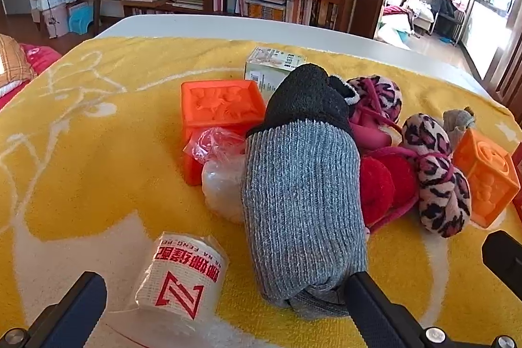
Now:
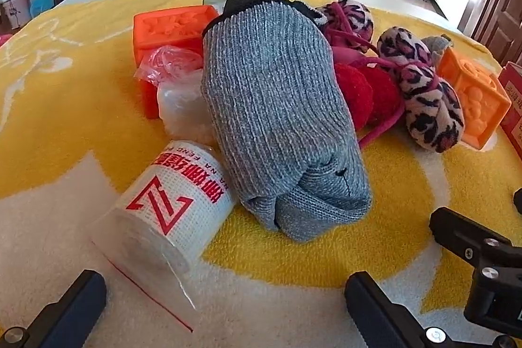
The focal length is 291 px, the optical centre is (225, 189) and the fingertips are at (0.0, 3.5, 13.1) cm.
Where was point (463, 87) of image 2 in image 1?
[477, 171]
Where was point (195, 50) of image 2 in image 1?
[238, 135]
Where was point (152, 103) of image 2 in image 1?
[195, 172]
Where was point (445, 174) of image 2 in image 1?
[448, 256]
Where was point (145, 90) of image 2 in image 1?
[190, 163]
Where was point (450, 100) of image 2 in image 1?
[461, 191]
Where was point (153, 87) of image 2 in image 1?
[199, 164]
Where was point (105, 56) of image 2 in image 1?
[150, 108]
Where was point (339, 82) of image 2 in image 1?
[361, 181]
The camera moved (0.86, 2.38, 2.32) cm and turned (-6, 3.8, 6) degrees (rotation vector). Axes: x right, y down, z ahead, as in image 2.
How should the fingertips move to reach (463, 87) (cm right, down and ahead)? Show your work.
Same point in image 1: (477, 171)
Lens distortion: too large to triangulate
Estimated depth: about 14.5 cm
Right of the camera: about 16.9 cm
Down from the camera: about -7.3 cm
From the fingertips = (right, down, depth) - fingertips = (16.9, -7.3, 14.5) - (0.0, 3.5, 13.1) = (16.9, -10.8, 1.4) cm
Is that point where the fingertips would close? no
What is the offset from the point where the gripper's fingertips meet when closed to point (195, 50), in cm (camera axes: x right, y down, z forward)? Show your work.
Same point in image 1: (238, 135)
Lens distortion: too large to triangulate
Estimated depth: about 14.2 cm
Right of the camera: about -1.6 cm
Down from the camera: about -7.5 cm
From the fingertips = (right, down, depth) - fingertips = (-1.6, -7.5, 14.2) - (0.0, 3.5, 13.1) = (-1.6, -11.0, 1.1) cm
Is that point where the fingertips would close? no
